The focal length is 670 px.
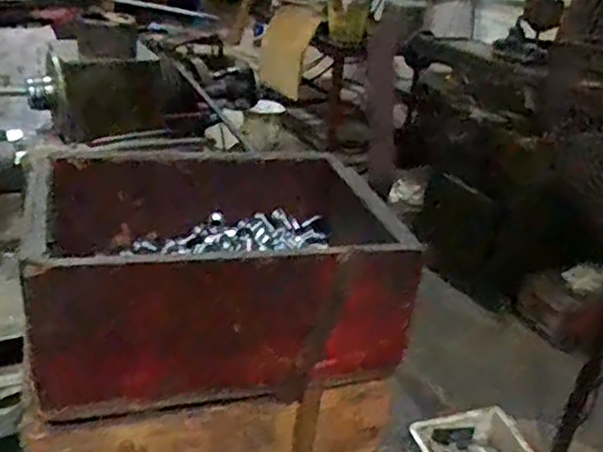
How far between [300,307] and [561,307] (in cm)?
187.0

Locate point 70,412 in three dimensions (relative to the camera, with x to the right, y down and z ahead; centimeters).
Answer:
(-20.2, 16.4, 59.0)

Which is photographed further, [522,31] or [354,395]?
[522,31]

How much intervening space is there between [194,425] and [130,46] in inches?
36.25

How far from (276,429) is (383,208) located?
254mm

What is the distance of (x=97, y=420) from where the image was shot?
0.604m

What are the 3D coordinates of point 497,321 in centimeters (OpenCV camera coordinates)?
(74.1, 36.3, 253.9)

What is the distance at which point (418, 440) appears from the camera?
0.801 meters

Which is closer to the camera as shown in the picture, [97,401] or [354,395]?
[97,401]

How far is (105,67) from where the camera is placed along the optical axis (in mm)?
1368

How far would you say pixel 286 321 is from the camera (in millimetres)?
621

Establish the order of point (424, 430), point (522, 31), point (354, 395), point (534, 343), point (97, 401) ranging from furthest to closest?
point (534, 343) > point (522, 31) > point (424, 430) > point (354, 395) > point (97, 401)

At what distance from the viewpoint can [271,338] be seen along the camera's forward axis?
629mm

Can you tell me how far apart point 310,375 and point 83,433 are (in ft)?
0.711

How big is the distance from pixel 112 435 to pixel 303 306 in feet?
0.689

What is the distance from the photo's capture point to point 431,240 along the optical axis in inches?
101.33

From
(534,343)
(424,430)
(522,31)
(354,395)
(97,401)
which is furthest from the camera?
(534,343)

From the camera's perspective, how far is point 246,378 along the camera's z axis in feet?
2.109

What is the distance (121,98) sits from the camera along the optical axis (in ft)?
4.574

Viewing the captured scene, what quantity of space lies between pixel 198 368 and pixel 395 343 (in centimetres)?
18.7

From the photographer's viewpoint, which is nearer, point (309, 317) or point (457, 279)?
point (309, 317)

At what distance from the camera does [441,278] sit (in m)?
2.661

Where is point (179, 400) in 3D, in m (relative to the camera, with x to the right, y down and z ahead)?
(-0.115, 0.163, 0.630)
